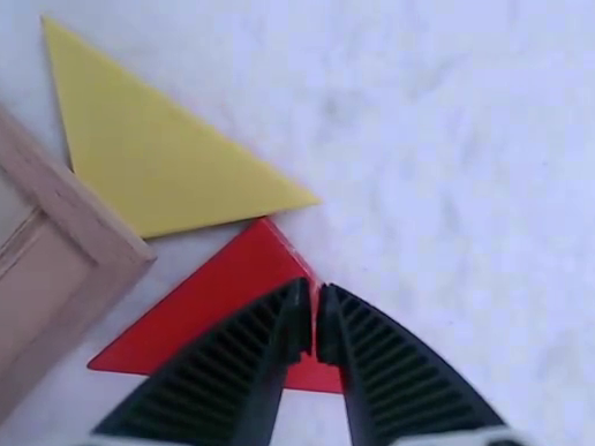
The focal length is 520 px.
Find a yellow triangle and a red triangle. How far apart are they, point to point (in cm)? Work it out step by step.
Yellow triangle: pixel (155, 161), depth ~ 15.2 cm
Red triangle: pixel (260, 262), depth ~ 15.1 cm
Offset across the image ~ 4.2 cm
Depth offset = 15.2 - 15.1 = 0.1 cm
Total distance = sqrt(offset across the image**2 + depth offset**2) = sqrt(4.2**2 + 0.1**2) = 4.2 cm
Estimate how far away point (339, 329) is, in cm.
11.6
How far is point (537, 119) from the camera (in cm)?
15.3
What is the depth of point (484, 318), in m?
0.156
